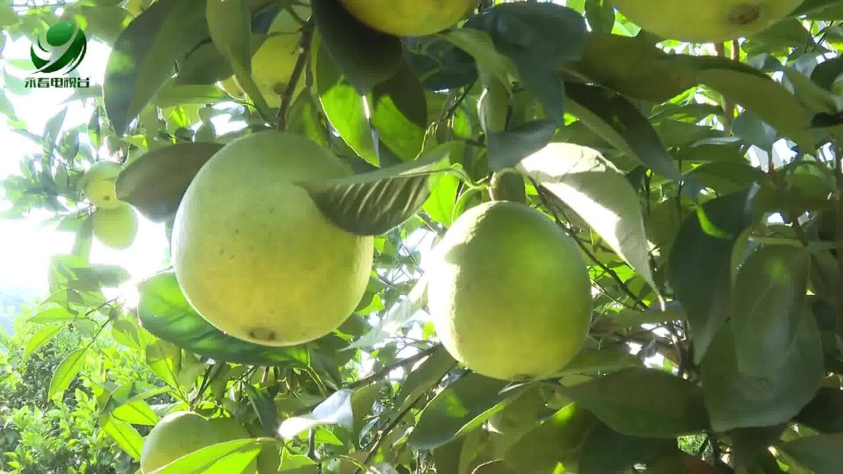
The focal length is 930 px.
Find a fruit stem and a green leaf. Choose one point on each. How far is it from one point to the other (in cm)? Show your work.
Fruit stem: at (295, 74), depth ≈ 43.2 cm
Green leaf: at (708, 261), depth ≈ 45.0 cm
Difference across the image ≈ 21.6 cm
Depth difference = 45.0 - 43.2 = 1.8 cm
Total distance = √(difference across the image² + depth difference²) = √(21.6² + 1.8²) = 21.7 cm
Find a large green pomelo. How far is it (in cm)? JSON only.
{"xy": [268, 243], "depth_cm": 38.7}
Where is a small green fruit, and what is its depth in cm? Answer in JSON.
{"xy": [510, 291], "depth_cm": 40.1}
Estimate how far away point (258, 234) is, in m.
0.387
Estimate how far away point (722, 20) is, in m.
0.394
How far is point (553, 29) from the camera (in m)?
0.413
